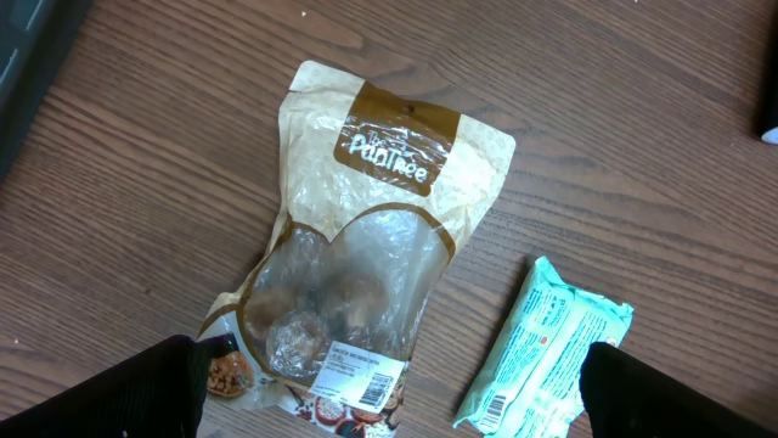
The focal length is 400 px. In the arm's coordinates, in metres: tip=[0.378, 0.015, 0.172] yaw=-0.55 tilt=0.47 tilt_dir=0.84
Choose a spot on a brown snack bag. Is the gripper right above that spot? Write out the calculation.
Brown snack bag: at (364, 243)
Spot straight below the gripper: (366, 276)
Offset right in the picture ≈ -0.002 m
Offset up in the picture ≈ 0.020 m
Picture right, in the arm's axes = (cos(yaw), sin(yaw)) = (cos(-0.55), sin(-0.55)) = (0.853, -0.523)
Picture up, in the arm's axes = (-sin(yaw), cos(yaw)) = (0.523, 0.853)
Move = offset right × picture right + offset up × picture up = -0.002 × (0.853, -0.523) + 0.020 × (0.523, 0.853) = (0.009, 0.018) m
Goal = tip + move = (0.378, 0.015) + (0.009, 0.018) = (0.387, 0.033) m
Distance to move = √(0.009² + 0.018²) = 0.02012 m
Lined up (within 0.02 m)? 0.02012 ≥ 0.02, so no
